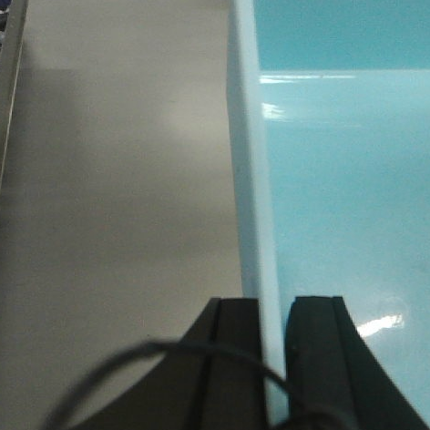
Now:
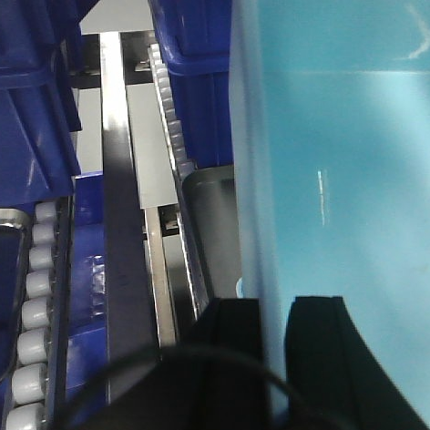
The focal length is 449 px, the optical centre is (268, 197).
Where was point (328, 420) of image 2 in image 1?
[328, 413]
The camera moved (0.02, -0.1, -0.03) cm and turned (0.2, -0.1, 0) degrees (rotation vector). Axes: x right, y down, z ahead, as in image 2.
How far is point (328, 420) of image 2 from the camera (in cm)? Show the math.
Same point in image 1: (328, 413)
Lens distortion: small
Without the rotation = (328, 413) rotated by (-0.2, 0.1, 0) degrees = (329, 415)
Parallax in y = 415 - 420 = -5 px, too small to triangulate
Estimated depth: about 7.4 cm
